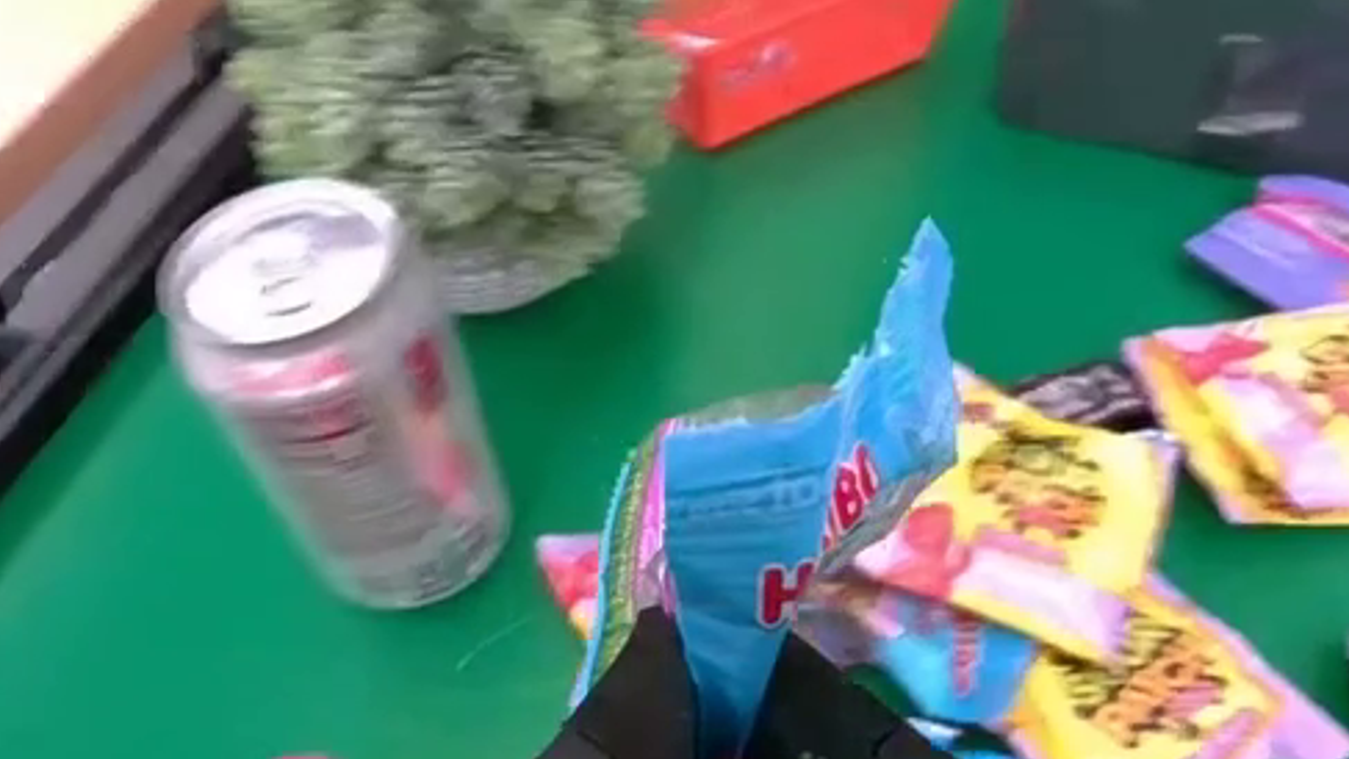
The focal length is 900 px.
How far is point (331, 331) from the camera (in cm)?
19.7
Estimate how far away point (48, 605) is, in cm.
30.8
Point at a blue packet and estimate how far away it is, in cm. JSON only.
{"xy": [801, 538], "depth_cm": 8.1}
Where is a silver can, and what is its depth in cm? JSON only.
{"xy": [333, 386], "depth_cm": 20.1}
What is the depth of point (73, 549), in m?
0.319
